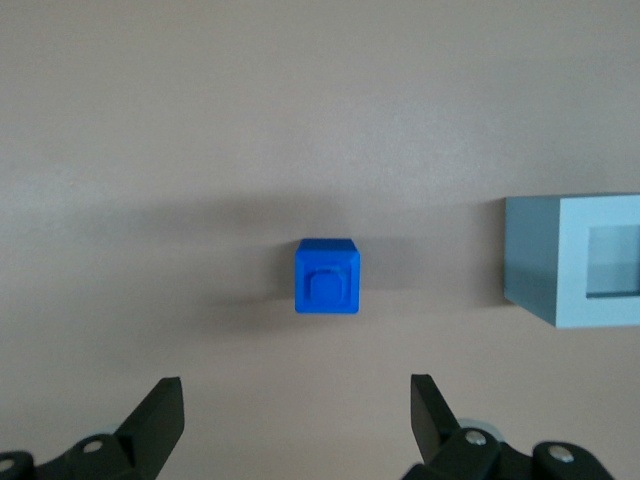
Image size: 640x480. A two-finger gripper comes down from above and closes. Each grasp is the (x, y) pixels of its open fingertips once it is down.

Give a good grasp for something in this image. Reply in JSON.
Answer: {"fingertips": [[281, 276], [371, 277]]}

